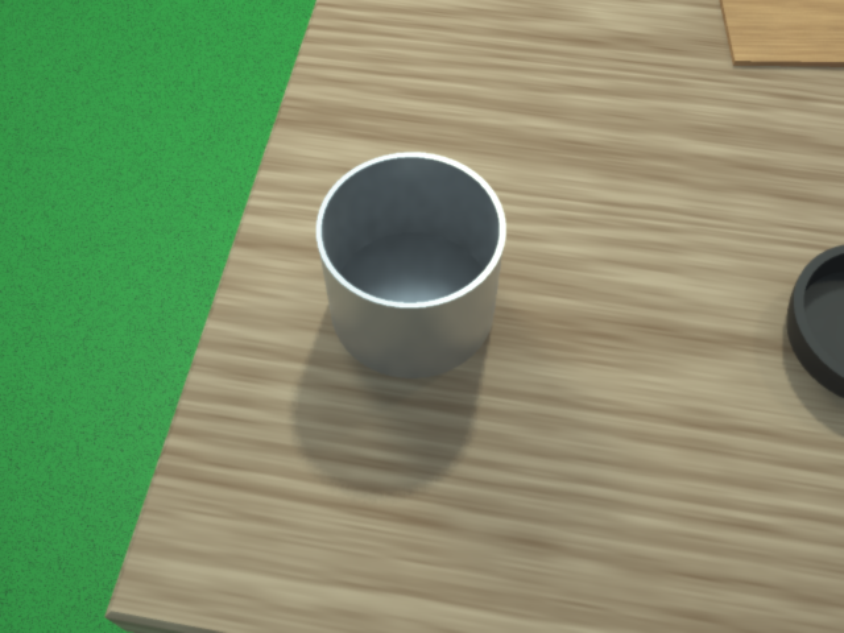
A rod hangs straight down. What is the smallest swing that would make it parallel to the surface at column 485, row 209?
Approx. 0°.
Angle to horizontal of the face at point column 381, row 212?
Approx. 90°.
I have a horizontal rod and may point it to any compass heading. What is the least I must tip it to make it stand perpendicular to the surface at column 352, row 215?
Approx. 0°.
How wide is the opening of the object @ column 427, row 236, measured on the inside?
Approx. 2.3 inches.
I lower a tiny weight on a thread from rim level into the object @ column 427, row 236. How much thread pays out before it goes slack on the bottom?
Approx. 1.8 inches.
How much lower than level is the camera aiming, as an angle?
Approx. 60°.
